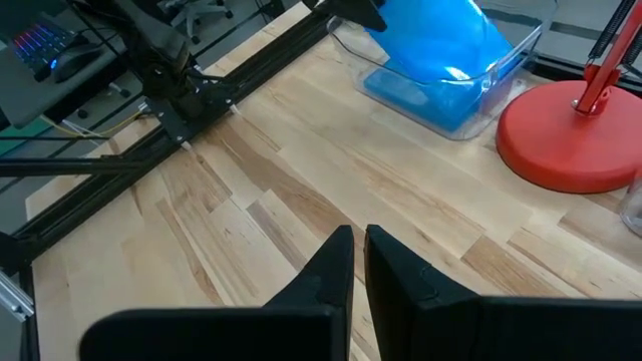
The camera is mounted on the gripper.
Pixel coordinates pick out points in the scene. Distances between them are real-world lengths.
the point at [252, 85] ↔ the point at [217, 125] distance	10.3 cm
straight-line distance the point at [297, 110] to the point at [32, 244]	48.2 cm
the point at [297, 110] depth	54.8 cm
